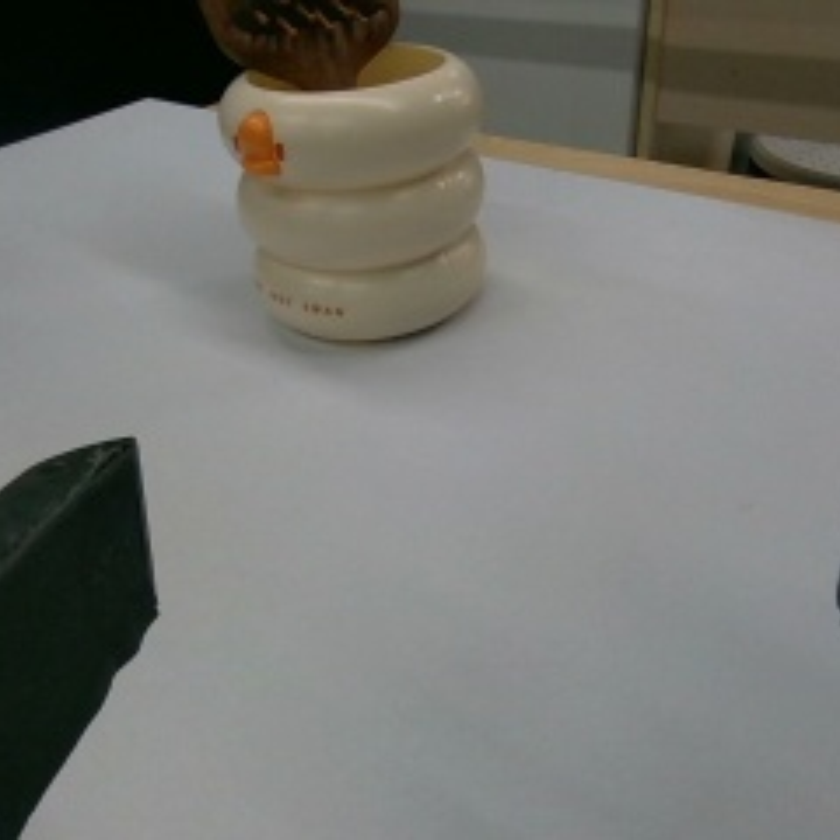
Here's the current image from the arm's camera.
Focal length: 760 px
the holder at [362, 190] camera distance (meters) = 0.28
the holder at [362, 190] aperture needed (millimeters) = 97
